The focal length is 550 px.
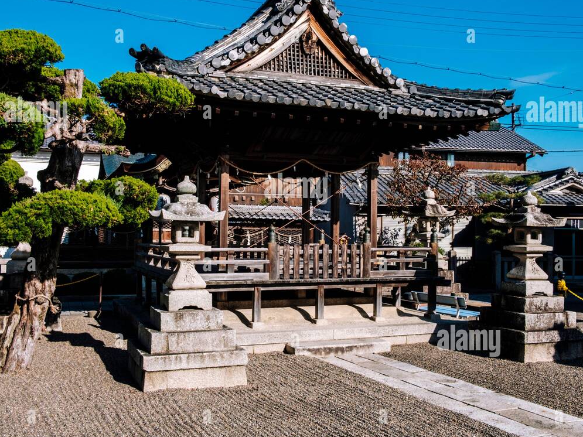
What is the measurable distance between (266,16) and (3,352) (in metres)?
10.1

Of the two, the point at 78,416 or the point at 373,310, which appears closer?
the point at 78,416

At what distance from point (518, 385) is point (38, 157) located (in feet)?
97.9

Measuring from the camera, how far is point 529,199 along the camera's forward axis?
34.3ft

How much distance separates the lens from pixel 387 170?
1191 inches

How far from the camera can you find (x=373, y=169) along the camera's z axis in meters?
13.1

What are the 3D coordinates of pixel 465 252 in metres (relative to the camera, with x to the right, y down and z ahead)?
(8.40, 1.65, 26.39)

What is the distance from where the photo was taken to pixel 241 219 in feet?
85.8

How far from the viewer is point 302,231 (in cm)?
1443

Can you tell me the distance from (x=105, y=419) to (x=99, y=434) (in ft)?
1.79

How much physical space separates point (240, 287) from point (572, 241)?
20.6m

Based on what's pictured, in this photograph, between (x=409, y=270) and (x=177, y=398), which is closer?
(x=177, y=398)

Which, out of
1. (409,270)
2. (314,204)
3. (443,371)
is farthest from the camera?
(314,204)

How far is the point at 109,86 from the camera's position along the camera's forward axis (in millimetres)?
8092

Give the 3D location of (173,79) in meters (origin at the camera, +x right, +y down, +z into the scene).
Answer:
(-1.92, -2.26, 8.94)

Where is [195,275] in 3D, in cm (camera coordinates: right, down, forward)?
(-144, 86, 826)

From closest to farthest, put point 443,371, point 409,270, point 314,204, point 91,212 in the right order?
point 91,212
point 443,371
point 409,270
point 314,204

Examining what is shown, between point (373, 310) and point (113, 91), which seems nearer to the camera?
point (113, 91)

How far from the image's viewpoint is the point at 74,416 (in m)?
6.47

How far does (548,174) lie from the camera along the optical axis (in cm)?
2787

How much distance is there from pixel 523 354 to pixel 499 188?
18513 millimetres

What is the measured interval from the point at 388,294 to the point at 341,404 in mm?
11850

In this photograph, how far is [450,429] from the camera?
20.0 ft
